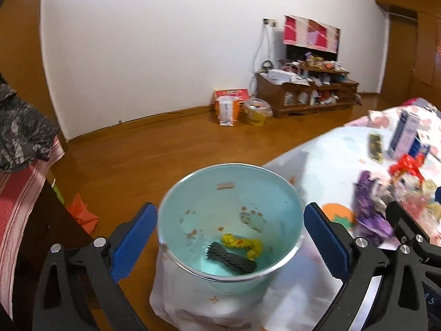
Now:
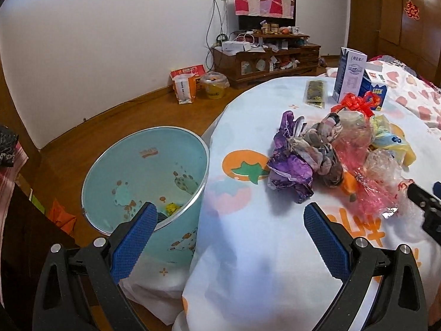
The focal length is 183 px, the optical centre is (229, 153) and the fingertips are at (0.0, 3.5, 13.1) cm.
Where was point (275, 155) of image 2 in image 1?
[363, 212]
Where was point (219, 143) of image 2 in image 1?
[313, 194]
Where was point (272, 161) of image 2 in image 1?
[361, 217]
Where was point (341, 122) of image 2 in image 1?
[406, 186]
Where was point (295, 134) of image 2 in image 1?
[372, 193]
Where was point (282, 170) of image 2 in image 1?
[371, 226]
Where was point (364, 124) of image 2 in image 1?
[419, 187]
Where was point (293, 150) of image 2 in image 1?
[378, 210]
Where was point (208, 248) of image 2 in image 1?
[296, 287]
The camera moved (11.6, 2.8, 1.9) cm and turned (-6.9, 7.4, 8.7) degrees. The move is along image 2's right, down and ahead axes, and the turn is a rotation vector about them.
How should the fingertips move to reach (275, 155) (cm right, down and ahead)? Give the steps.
In image 1: (363, 212)
Lens distortion: too large to triangulate
Depth by eye: about 20.6 cm
Right of the camera = (x - centre x) * depth / focal length = (275 - 229) * 20.6 / 183 = 5.2 cm
Down from the camera = (y - centre y) * depth / focal length = (155 - 153) * 20.6 / 183 = 0.2 cm
Offset = (right, down, depth) - fingertips = (5.2, 0.2, 20.6) - (0.0, 3.5, 13.1) = (5.2, -3.3, 7.5) cm
Between the fingers? no
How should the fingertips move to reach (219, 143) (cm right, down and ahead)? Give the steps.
In image 1: (313, 194)
Lens distortion: too large to triangulate
Depth by eye: about 26.3 cm
Right of the camera = (x - centre x) * depth / focal length = (219 - 229) * 26.3 / 183 = -1.4 cm
Down from the camera = (y - centre y) * depth / focal length = (143 - 153) * 26.3 / 183 = -1.4 cm
Offset = (right, down, depth) - fingertips = (-1.4, -1.4, 26.3) - (0.0, 3.5, 13.1) = (-1.4, -4.9, 13.2) cm
Between the fingers? no
